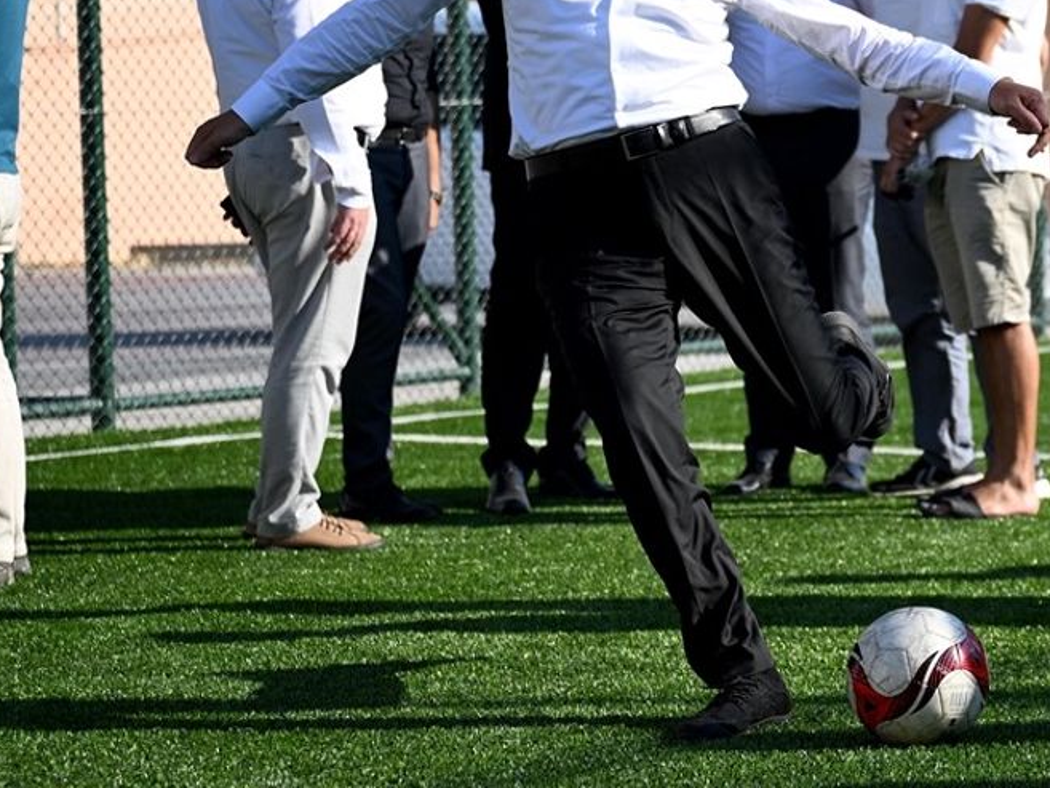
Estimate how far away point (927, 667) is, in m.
4.656
